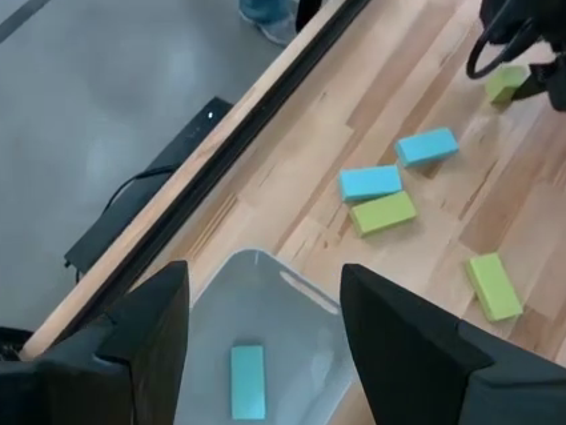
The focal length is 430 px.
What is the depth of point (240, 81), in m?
1.54
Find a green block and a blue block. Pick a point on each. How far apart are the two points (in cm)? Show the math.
Green block: at (485, 271), depth ≈ 41.9 cm
Blue block: at (420, 148), depth ≈ 46.6 cm
Offset in the image plane ≈ 13.4 cm
Depth offset = 46.6 - 41.9 = 4.7 cm
Distance = √(offset in the image plane² + depth offset²) = √(13.4² + 4.7²) = 14.2 cm
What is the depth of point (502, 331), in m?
0.41
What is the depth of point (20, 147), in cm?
147.1
